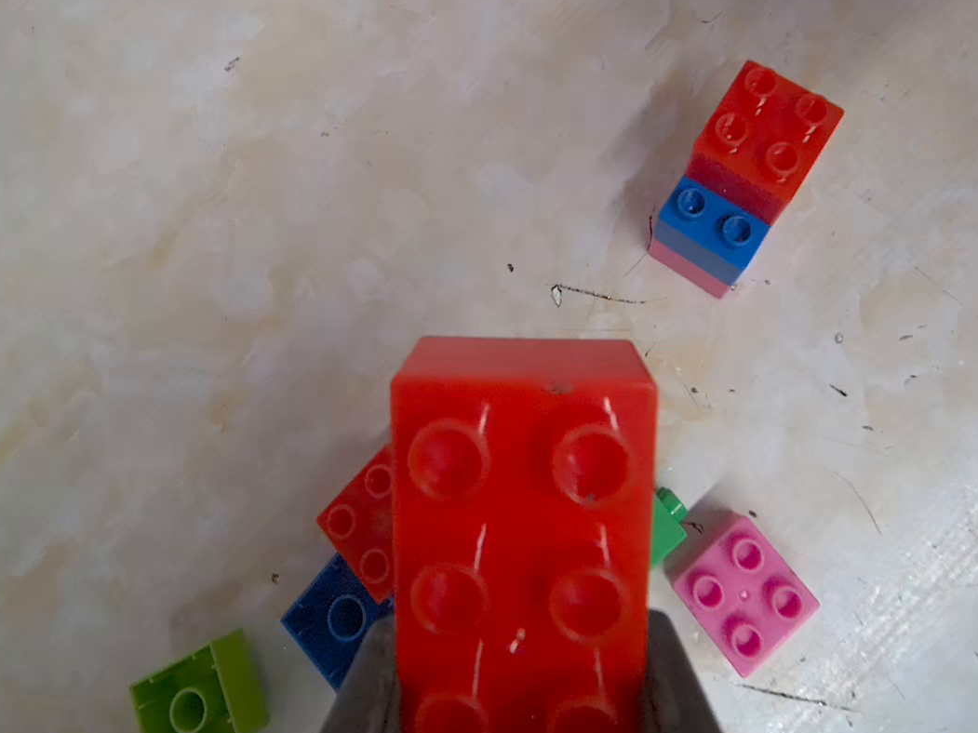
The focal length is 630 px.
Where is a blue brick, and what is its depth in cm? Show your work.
Position in the image: (710, 227)
Opposite edges: (666, 203), (752, 257)
Size in pixels = √((752 − 666)² + (257 − 203)²) = 102 px
True size ≈ 3.1 cm
Depth = focal length × true size ÷ size in pixels = 630 × 3.1 ÷ 102 = 19.1 cm
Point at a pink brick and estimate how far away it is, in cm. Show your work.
Position in the image: (741, 588)
Opposite edges: (701, 626), (783, 560)
Size in pixels = √((783 − 701)² + (626 − 560)²) = 105 px
True size ≈ 3.2 cm
Depth = focal length × true size ÷ size in pixels = 630 × 3.2 ÷ 105 = 19.2 cm
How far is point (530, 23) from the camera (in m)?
0.266
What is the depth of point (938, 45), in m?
0.239
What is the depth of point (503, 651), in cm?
7.6
